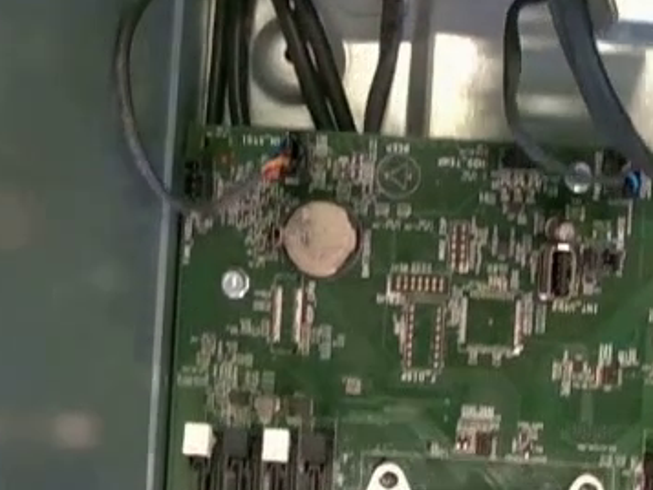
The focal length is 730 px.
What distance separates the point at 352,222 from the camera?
20.1 cm

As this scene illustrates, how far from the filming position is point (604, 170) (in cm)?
19.7

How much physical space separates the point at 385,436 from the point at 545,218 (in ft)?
0.25

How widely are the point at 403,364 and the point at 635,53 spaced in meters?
0.12

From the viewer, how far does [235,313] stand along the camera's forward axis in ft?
0.69

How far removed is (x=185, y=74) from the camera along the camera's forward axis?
21.4 centimetres

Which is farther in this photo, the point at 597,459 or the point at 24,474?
the point at 597,459

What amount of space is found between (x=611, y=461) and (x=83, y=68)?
0.17 meters

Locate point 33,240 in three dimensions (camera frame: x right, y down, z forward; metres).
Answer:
(-0.055, -0.001, 0.144)

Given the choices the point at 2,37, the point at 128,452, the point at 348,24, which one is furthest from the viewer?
the point at 348,24

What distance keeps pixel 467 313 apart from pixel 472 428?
0.03m

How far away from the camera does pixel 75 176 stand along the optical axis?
0.16 metres

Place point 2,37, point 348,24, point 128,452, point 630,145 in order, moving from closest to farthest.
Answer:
point 2,37 → point 630,145 → point 128,452 → point 348,24

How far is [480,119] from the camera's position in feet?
0.71

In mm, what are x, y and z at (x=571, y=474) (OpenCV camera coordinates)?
(69, 65, 197)

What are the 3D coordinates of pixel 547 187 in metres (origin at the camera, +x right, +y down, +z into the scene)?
(0.063, -0.016, 0.200)

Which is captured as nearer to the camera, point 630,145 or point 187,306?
point 630,145

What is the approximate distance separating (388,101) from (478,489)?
11.7 cm

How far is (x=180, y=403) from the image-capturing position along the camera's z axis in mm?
213

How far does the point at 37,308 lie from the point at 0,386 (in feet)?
0.06

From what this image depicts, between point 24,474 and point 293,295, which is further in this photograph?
point 293,295

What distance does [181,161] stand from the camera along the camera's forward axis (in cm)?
21.1

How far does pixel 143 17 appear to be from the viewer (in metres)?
0.18
